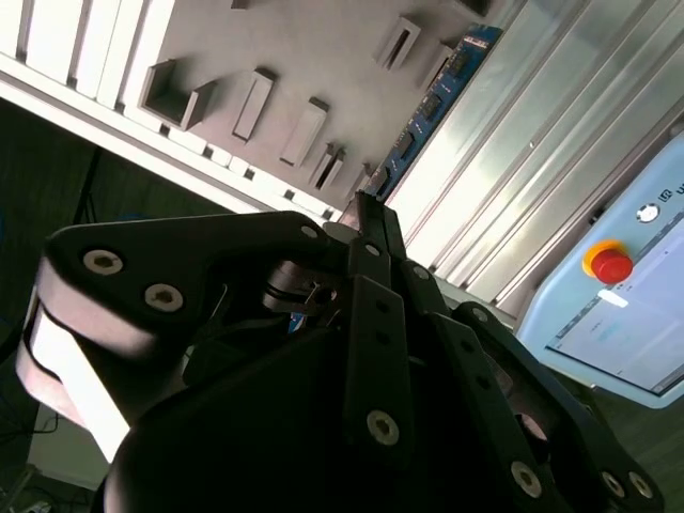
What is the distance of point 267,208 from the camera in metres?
0.395

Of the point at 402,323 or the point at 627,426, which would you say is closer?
the point at 402,323

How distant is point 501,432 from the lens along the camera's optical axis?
0.249 feet

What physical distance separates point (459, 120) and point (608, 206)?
14.8 centimetres

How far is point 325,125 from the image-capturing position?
0.347 meters

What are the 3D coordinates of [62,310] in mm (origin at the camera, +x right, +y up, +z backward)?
(-48, -10, -72)

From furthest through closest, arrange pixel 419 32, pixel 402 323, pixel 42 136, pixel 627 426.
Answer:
pixel 627 426, pixel 42 136, pixel 419 32, pixel 402 323

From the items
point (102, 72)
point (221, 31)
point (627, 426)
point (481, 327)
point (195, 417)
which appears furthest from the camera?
point (627, 426)

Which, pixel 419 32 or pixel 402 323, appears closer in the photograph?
pixel 402 323

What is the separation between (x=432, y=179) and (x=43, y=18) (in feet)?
1.088

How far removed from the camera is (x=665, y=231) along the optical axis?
35.2 centimetres

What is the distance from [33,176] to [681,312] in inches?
60.28

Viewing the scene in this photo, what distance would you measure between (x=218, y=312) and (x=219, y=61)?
284mm

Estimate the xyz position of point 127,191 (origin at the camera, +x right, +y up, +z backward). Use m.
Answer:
(-0.633, 0.182, -1.252)

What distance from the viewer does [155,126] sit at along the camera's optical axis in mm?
358

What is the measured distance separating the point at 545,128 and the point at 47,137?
132.1cm

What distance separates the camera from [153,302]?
0.072m

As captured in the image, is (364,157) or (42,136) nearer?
(364,157)

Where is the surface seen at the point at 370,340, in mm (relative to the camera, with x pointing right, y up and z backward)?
(6, -17, -84)

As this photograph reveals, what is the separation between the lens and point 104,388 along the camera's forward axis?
0.221 feet

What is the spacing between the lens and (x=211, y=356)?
88mm

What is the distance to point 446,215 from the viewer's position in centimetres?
39.0

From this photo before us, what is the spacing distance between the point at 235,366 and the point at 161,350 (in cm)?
1.3
